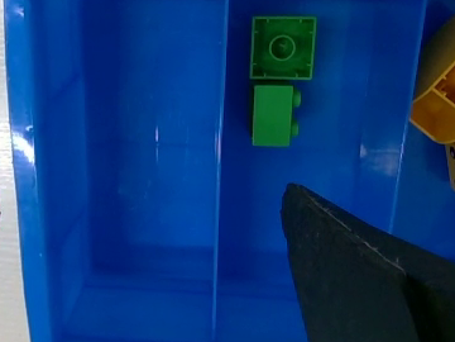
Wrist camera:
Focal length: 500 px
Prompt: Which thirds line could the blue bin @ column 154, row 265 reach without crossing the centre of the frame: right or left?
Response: left

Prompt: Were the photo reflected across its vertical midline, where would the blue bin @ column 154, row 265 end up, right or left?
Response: right

